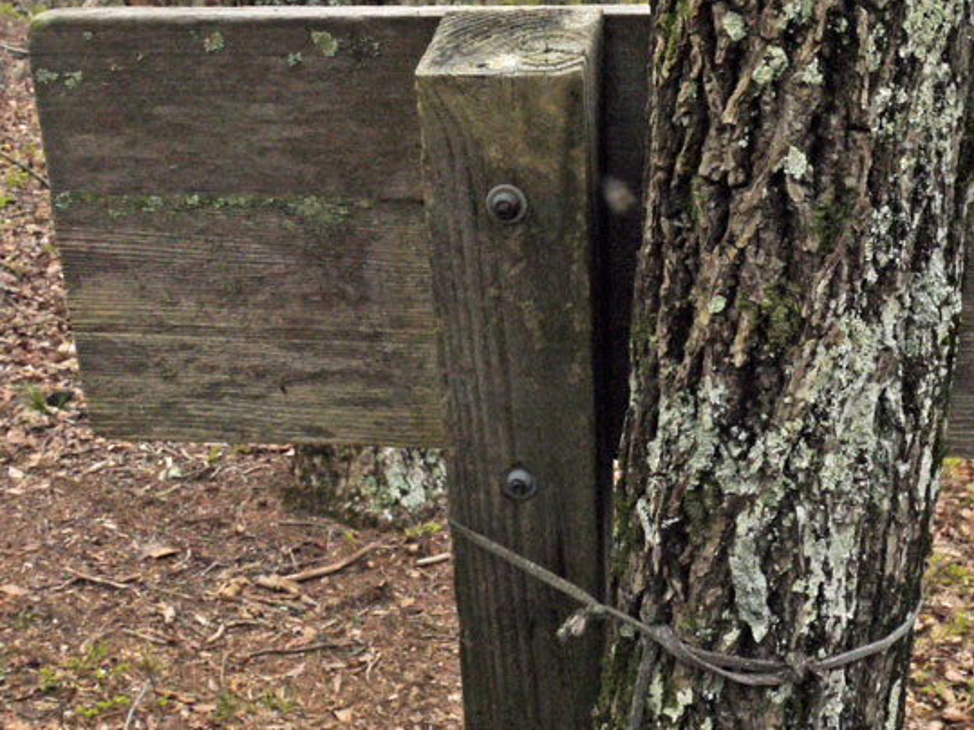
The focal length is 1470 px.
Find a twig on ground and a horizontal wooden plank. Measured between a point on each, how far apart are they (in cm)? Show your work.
Twig on ground: pixel (299, 649), depth ≈ 199.3 cm
Horizontal wooden plank: pixel (364, 159), depth ≈ 81.1 cm
Gap in the image plane ≈ 55.6 cm
Depth gap = 199.3 - 81.1 = 118.2 cm
Total distance = √(gap in the image plane² + depth gap²) = √(55.6² + 118.2²) = 130.6 cm
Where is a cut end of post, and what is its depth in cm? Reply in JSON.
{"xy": [512, 42], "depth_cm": 78.0}
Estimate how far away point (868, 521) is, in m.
0.763
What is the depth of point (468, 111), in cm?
75.9
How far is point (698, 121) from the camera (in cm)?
72.6
